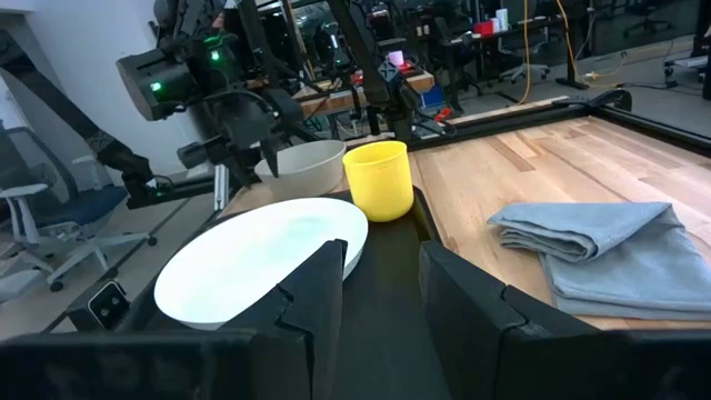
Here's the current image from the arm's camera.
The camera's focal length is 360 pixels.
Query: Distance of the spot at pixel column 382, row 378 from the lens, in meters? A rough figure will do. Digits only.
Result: 0.27
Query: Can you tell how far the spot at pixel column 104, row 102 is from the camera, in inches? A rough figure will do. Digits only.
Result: 149
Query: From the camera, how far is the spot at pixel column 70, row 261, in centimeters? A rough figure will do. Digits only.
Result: 264
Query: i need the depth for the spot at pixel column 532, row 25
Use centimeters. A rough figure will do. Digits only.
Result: 352
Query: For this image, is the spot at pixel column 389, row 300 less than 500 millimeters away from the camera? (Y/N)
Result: Y
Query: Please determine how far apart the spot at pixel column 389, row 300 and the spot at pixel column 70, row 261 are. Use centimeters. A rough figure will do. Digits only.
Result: 315
